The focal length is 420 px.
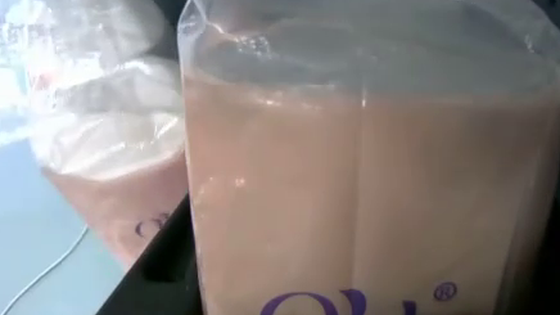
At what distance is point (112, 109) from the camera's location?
0.599ft

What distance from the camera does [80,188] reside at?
184 mm

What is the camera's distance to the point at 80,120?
18.4 centimetres

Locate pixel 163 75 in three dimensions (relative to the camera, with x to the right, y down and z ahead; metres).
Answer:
(-0.053, -0.037, 0.203)

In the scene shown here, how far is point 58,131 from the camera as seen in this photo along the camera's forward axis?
18.6cm

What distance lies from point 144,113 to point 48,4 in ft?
0.35

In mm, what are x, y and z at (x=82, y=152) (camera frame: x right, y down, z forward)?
(-78, -2, 178)

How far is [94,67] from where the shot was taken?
20.4cm

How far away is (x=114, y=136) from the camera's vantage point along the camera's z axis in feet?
0.58

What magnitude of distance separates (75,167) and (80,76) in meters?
0.05

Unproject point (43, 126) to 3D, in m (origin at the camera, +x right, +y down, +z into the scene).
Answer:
(-0.099, -0.013, 0.191)

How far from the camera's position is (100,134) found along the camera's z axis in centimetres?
17.8

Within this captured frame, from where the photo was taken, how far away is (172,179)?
187 millimetres

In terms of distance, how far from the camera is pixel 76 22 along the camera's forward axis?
0.23 meters
